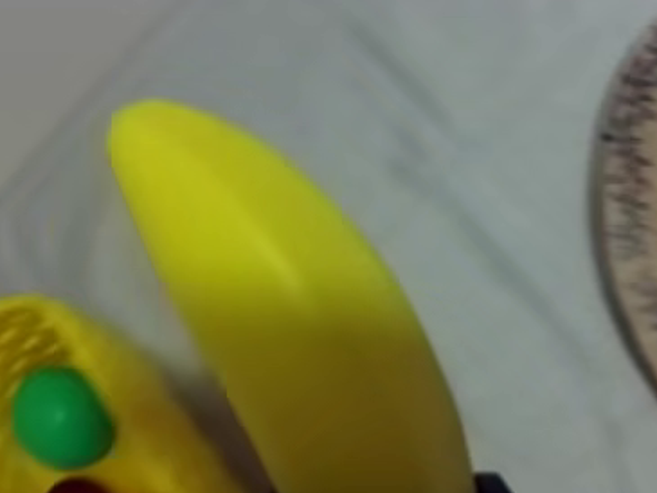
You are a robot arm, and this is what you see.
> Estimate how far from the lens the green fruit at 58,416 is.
0.387 m
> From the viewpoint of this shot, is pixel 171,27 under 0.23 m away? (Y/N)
N
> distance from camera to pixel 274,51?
0.440 m
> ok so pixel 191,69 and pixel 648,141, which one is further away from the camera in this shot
Pixel 191,69
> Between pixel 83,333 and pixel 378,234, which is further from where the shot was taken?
Pixel 378,234
